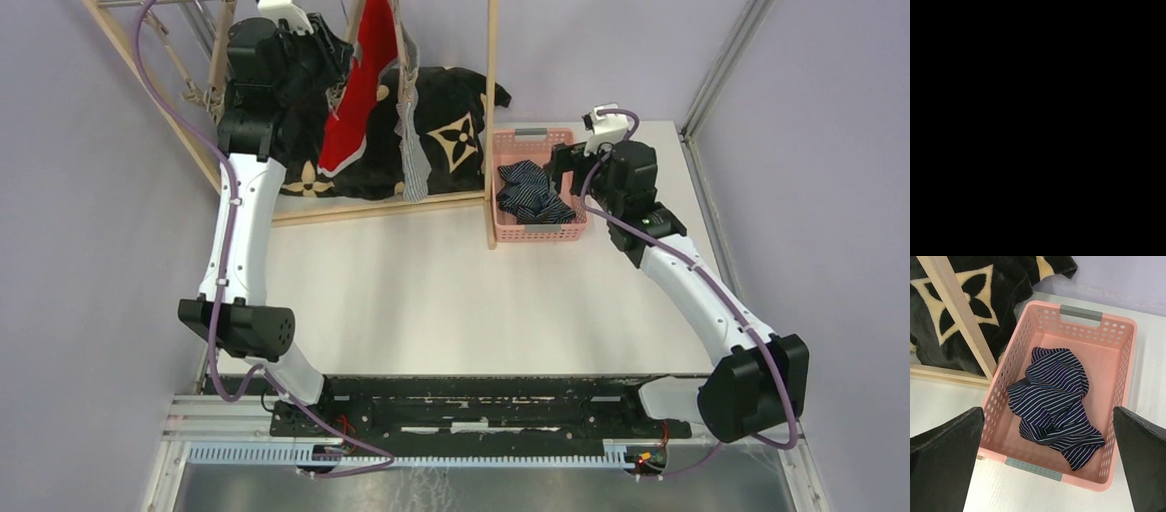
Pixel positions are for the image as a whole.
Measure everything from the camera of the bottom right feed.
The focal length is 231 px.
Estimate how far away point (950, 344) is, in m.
0.362
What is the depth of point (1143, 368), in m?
0.465
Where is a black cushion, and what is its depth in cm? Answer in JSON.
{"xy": [916, 304], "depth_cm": 34.7}
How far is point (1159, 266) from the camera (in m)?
0.444
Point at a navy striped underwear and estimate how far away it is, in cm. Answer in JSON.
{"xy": [1054, 400], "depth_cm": 34.9}
